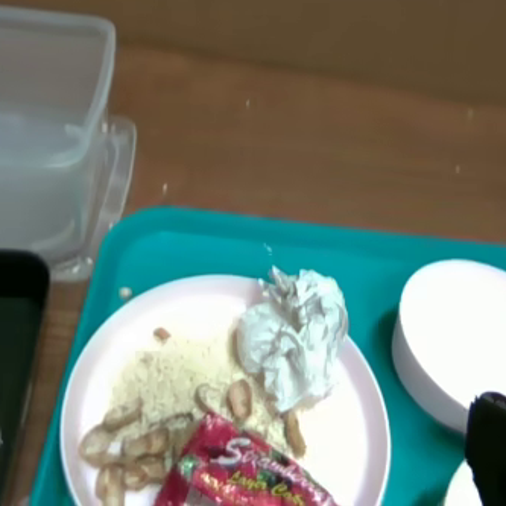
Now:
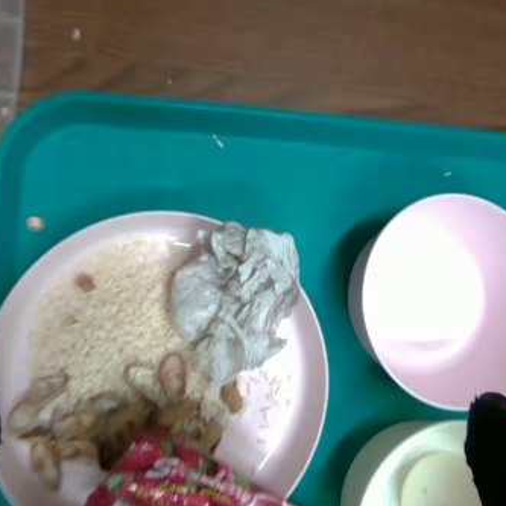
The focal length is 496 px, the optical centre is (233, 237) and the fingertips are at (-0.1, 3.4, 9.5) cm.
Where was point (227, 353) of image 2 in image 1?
[289, 371]
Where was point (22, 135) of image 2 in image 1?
[123, 234]
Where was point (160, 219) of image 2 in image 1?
[226, 283]
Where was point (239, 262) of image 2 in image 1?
[293, 292]
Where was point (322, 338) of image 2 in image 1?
[374, 378]
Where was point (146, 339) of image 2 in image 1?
[214, 373]
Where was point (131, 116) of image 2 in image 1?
[202, 227]
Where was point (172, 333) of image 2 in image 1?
[237, 370]
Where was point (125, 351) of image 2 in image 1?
[195, 379]
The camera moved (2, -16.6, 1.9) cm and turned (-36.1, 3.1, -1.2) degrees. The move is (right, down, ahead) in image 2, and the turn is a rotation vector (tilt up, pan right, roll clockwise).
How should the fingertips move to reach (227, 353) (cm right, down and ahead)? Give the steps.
Same point in image 1: (289, 371)
Lens distortion: small
With the camera's turn undone = (289, 371) rotated by (36.1, -3.1, 1.2) degrees = (263, 48)
Disparity in y = 48 - 353 = -305 px
Pixels from centre = 48 - 237 = -189 px
Depth = (focal length * move down - pixels from centre * move ahead) / disparity = (496 * (-16.6) - (-189) * 1.9) / (-305) = (-8233.6 - (-359.1)) / (-305) = -7874.5 / (-305) = 25.8 cm
Right of the camera = (x - centre x) * depth / focal length = (227 - 233) * 25.8 / 496 = -0.3 cm
Down from the camera = (y - centre y) * depth / focal length = (353 - 237) * 25.8 / 496 = 6.0 cm
From the fingertips = (right, down, depth) - fingertips = (-0.3, 6.0, 25.8) - (-0.1, 3.4, 9.5) = (-0.2, 2.6, 16.3) cm
Would closing now pinch that exact spot? no
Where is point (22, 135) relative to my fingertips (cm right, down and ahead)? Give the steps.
Same point in image 1: (123, 234)
Lens distortion: small
With the camera's turn undone = (123, 234) rotated by (36.1, -3.1, 1.2) degrees = (66, -136)
Disparity in y = -136 - 135 = -271 px
Pixels from centre = -136 - 237 = -373 px
Depth = (focal length * move down - pixels from centre * move ahead) / disparity = (496 * (-16.6) - (-373) * 1.9) / (-271) = (-8233.6 - (-708.7)) / (-271) = -7524.9 / (-271) = 27.8 cm
Right of the camera = (x - centre x) * depth / focal length = (22 - 233) * 27.8 / 496 = -11.8 cm
Down from the camera = (y - centre y) * depth / focal length = (135 - 237) * 27.8 / 496 = -5.7 cm
From the fingertips = (right, down, depth) - fingertips = (-11.8, -5.7, 27.8) - (-0.1, 3.4, 9.5) = (-11.7, -9.1, 18.3) cm
Would closing now pinch that exact spot? no
